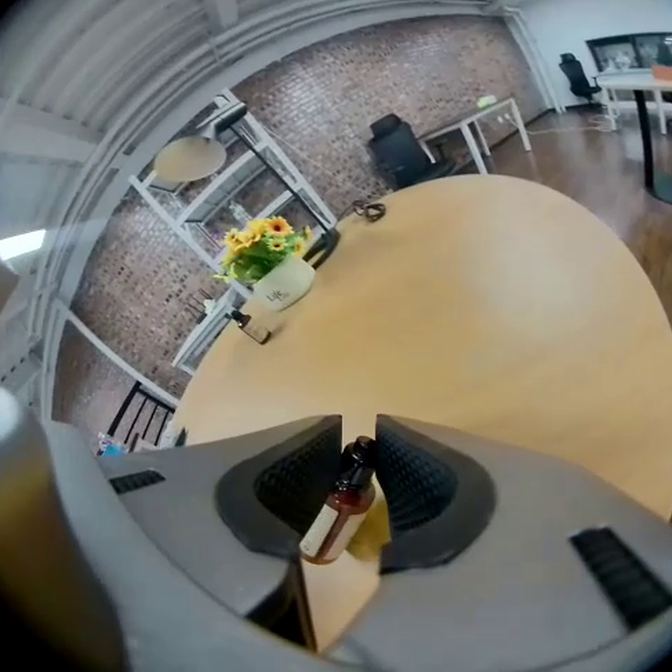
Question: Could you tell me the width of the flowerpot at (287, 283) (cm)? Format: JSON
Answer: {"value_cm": 7.3}

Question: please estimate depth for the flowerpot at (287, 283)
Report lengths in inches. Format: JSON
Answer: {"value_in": 15.5}

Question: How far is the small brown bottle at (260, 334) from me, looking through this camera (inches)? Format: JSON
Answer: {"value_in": 14.2}

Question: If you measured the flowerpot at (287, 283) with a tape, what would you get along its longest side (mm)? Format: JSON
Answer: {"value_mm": 122}

